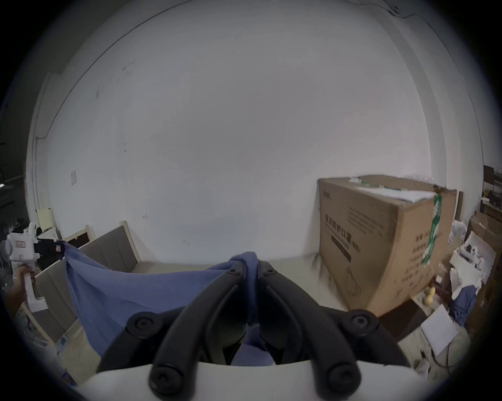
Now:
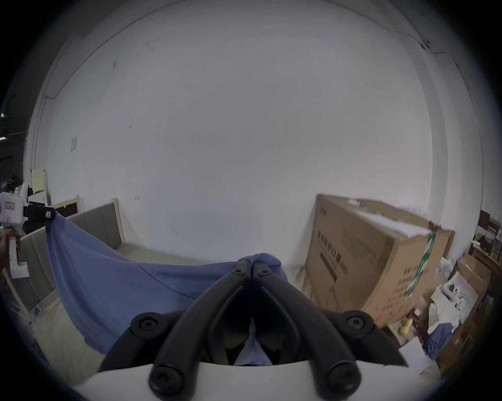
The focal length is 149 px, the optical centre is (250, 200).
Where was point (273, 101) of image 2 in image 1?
[256, 97]
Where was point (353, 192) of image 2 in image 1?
[354, 171]
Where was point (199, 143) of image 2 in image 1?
[193, 152]
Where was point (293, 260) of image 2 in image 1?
[306, 248]
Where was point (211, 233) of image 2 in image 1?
[221, 236]
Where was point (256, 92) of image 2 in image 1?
[237, 92]
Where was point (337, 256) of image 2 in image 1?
[347, 236]
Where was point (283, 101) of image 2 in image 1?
[265, 95]
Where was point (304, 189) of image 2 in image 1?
[304, 177]
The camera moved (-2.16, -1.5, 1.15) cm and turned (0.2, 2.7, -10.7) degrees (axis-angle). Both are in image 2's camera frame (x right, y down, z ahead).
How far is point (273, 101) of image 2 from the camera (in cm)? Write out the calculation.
Same point in image 1: (256, 97)
Lens distortion: too large to triangulate
Depth ~ 74.0 cm
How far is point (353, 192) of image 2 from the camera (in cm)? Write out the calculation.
Same point in image 1: (354, 171)
Lens distortion: too large to triangulate
Depth ~ 83.1 cm
